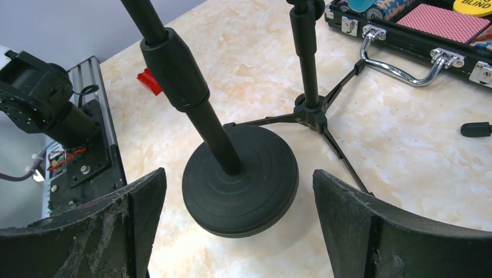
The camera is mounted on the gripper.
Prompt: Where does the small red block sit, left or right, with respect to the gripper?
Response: Left.

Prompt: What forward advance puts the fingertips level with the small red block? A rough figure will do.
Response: Approximately 0.30 m.

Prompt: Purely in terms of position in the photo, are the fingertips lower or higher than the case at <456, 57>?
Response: Lower.

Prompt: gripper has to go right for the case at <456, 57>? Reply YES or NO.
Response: YES.

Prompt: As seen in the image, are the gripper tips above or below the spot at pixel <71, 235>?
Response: Above.

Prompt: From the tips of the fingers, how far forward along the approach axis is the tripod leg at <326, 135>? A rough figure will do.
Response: Approximately 0.10 m.

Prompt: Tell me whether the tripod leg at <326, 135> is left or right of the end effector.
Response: Right.

